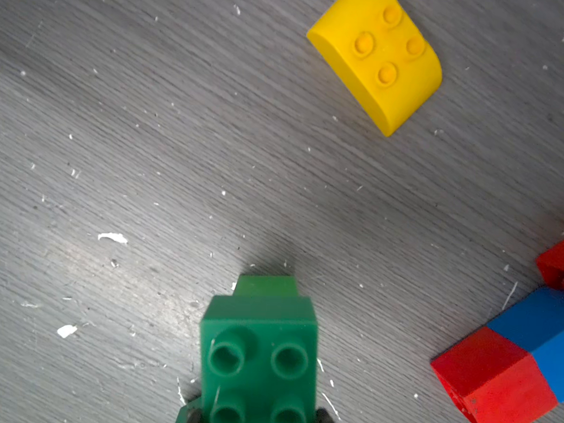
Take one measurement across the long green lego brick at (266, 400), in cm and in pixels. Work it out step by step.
Actual span ≈ 2.9 cm
Endpoints: (201, 400), (314, 400)
Span in pixels = 314 - 201 = 113 px
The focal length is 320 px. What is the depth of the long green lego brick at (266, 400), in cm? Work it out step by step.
Depth = focal length · actual span / span in pixels = 320 · 2.9 / 113 = 8.2 cm
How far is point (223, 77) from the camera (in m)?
0.161
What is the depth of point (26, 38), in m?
0.159
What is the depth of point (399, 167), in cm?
16.8
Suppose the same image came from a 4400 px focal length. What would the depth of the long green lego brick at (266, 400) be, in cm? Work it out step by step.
Depth = focal length · actual span / span in pixels = 4400 · 2.9 / 113 = 112.9 cm
